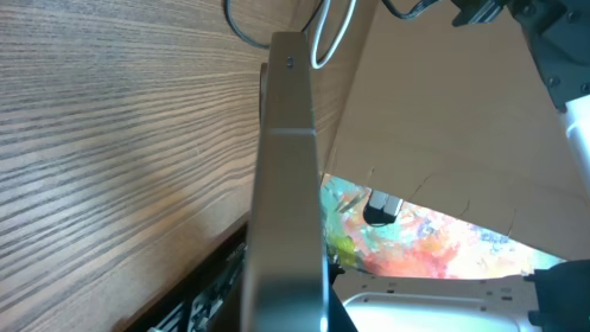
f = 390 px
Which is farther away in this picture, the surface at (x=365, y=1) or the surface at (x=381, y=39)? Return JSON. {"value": "surface at (x=381, y=39)"}
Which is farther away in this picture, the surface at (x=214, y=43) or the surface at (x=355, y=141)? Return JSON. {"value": "surface at (x=355, y=141)"}
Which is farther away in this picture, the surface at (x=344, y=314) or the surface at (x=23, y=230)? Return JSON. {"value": "surface at (x=23, y=230)"}
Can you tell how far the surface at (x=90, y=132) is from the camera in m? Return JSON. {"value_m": 0.217}
